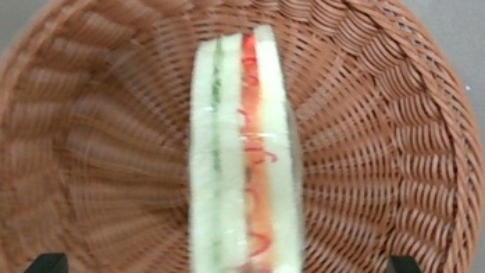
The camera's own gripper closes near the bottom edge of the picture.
Which gripper-frame move puts the fingers right at the basket at (393,70)? -> right 84 millimeters, up 38 millimeters, forward 161 millimeters
How far must the jaws travel forward to reach the level of the sandwich at (245,153)? -> roughly 99 millimeters
